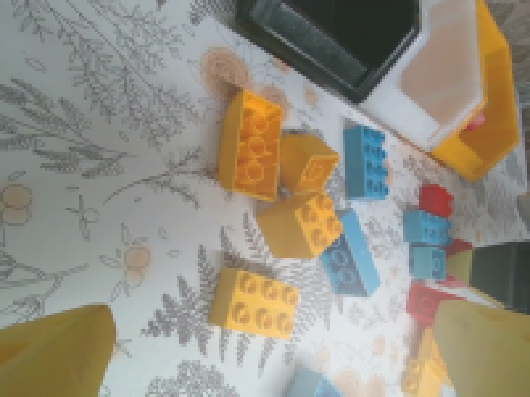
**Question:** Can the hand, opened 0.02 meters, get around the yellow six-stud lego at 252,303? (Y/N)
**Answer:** N

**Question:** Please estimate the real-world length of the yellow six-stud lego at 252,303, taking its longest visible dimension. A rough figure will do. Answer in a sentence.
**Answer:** Judging from the image, the yellow six-stud lego at 252,303 is about 0.05 meters long.

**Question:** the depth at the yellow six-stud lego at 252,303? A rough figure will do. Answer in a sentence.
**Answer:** The estimated depth of the yellow six-stud lego at 252,303 from the camera is 0.18 meters.

